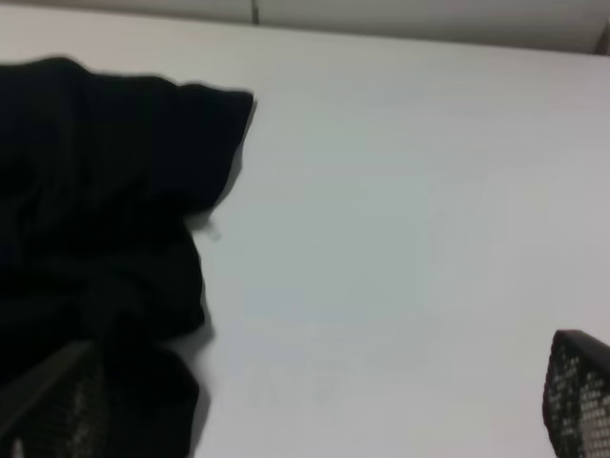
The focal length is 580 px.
Point <204, 273> is less than 100 cm from camera, true? -> Yes.
Determine whether point <355, 384> is located at a distance greater than 60 cm from the camera. -> No.
Please compute the straight-line distance between point <184, 30> and point <204, 273>. Round it. Tell me briefly. -> Best guess: 36 cm.
